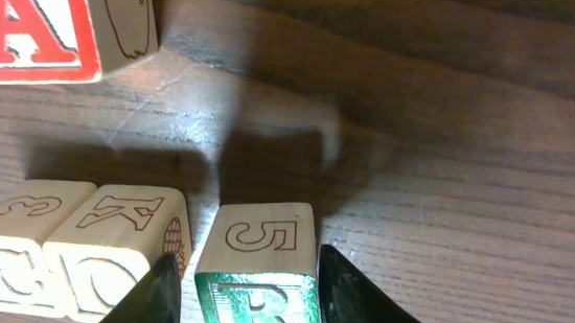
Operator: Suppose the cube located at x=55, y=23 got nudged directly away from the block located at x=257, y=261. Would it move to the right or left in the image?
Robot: left
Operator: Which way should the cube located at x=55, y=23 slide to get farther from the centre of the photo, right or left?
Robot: left
